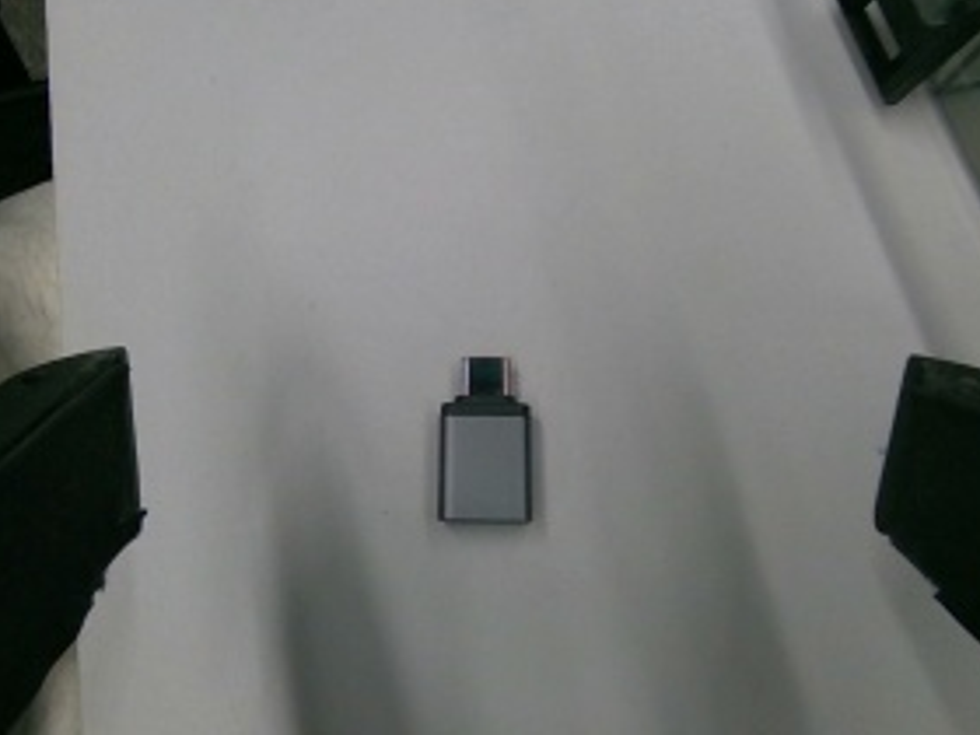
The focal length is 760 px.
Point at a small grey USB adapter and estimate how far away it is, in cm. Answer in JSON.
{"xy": [484, 421], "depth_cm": 12.1}
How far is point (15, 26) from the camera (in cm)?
100.4
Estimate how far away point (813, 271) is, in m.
0.132
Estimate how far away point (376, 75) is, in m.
0.150
